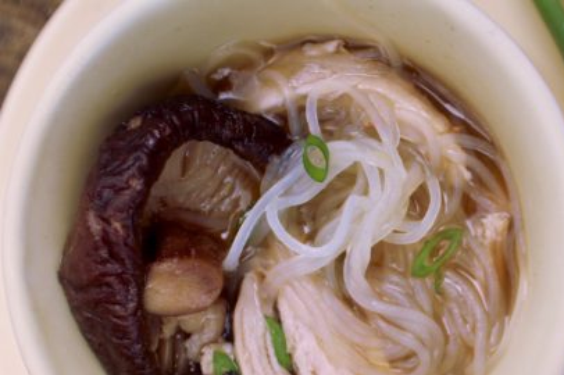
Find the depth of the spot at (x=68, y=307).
Approx. 23.9 centimetres.
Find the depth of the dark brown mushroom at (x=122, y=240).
Approx. 23.0 centimetres.
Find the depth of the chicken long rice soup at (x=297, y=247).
Approx. 25.7 centimetres.
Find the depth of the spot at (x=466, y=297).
Approx. 26.8 centimetres.
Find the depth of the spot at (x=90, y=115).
Approx. 23.8 centimetres.
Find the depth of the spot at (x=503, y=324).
Approx. 26.6 centimetres.
